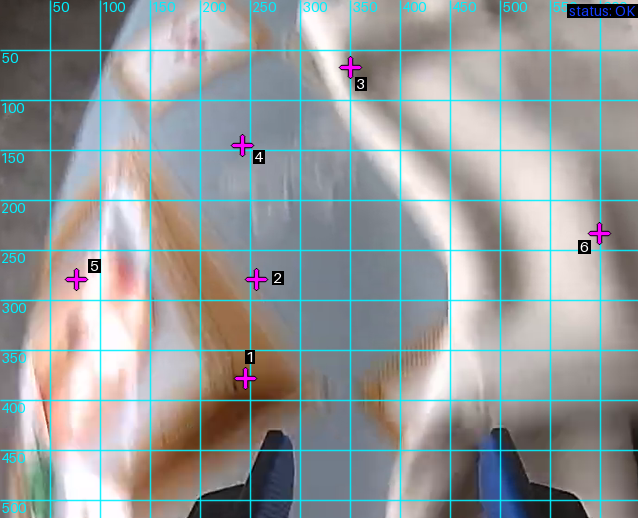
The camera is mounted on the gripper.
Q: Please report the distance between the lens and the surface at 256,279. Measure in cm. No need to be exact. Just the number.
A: 18
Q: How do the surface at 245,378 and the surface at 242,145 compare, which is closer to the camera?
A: surface at 245,378
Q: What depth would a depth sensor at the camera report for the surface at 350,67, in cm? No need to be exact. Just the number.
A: 22
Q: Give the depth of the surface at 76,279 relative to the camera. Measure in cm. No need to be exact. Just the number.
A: 20
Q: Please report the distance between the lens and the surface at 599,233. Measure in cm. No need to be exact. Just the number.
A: 18
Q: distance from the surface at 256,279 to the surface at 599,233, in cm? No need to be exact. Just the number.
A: 12
